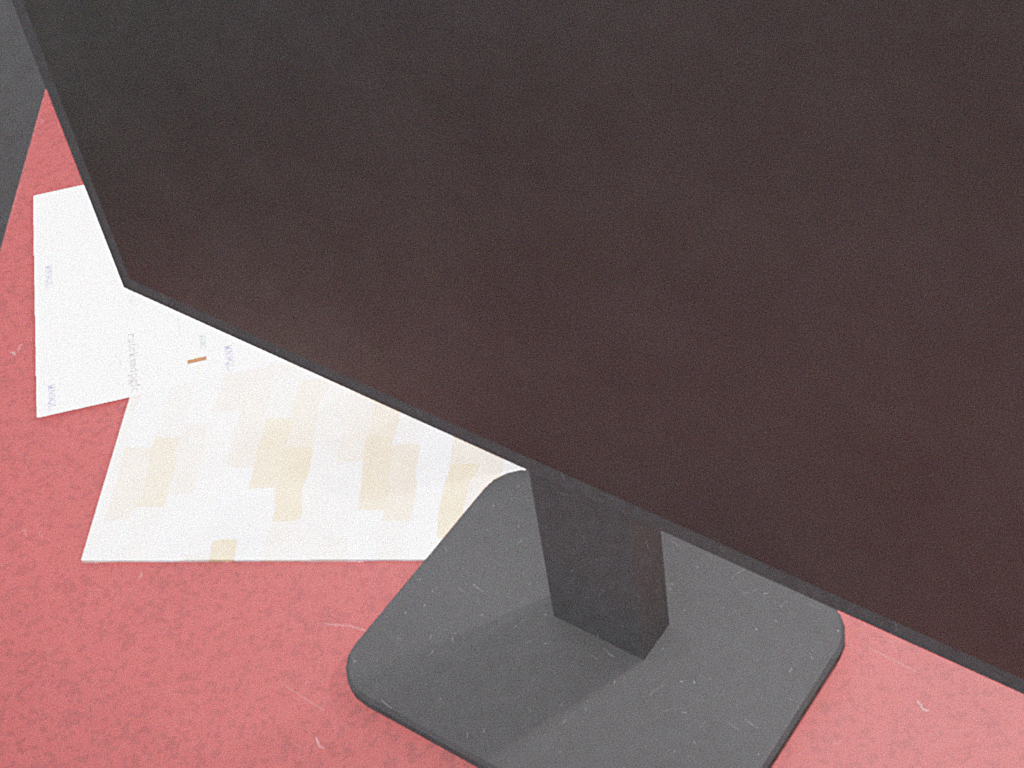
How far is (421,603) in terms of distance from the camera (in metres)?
0.947

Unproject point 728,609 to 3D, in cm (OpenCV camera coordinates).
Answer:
(11.2, 11.6, 92.2)

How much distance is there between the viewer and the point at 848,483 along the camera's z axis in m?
0.688

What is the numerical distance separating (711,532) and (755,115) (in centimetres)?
24.1

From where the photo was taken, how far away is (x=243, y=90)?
0.747 meters

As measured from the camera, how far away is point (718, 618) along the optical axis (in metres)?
0.919

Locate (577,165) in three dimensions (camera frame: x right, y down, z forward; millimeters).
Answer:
(24, -80, 652)

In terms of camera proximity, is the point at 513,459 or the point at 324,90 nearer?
the point at 324,90

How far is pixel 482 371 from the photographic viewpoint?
788mm

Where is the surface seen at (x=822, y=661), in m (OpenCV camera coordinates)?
(0.155, 0.139, 0.895)

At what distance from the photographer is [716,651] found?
2.972 ft

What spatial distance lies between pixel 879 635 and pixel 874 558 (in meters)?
0.216

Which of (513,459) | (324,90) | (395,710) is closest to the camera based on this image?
(324,90)

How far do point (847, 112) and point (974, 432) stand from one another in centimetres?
13.5

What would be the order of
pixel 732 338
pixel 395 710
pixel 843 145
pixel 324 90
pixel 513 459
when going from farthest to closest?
1. pixel 395 710
2. pixel 513 459
3. pixel 324 90
4. pixel 732 338
5. pixel 843 145

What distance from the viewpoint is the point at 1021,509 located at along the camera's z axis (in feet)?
2.096

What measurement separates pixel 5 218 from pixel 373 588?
159.2 cm

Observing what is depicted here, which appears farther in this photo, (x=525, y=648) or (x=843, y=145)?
(x=525, y=648)

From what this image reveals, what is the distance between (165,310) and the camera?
3.729 ft

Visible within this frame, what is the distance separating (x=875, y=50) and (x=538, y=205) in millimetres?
181

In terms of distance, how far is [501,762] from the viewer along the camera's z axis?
2.878ft

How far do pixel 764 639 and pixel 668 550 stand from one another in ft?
0.247

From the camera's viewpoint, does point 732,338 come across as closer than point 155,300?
Yes
